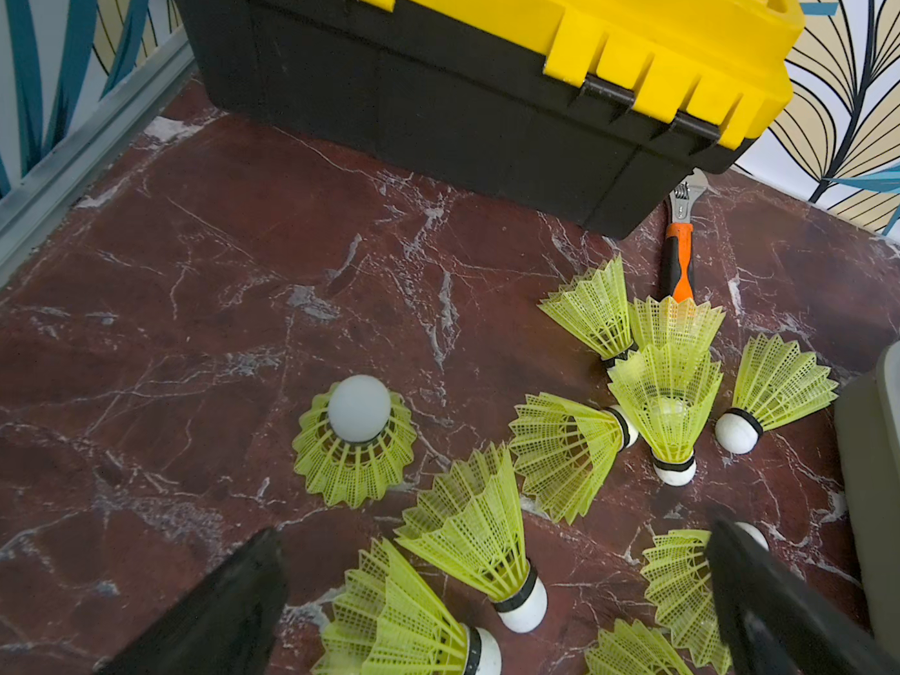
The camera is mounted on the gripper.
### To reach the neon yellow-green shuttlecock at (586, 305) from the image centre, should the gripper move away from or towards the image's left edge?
away from

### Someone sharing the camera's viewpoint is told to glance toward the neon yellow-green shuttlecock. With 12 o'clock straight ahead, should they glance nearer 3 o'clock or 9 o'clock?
3 o'clock

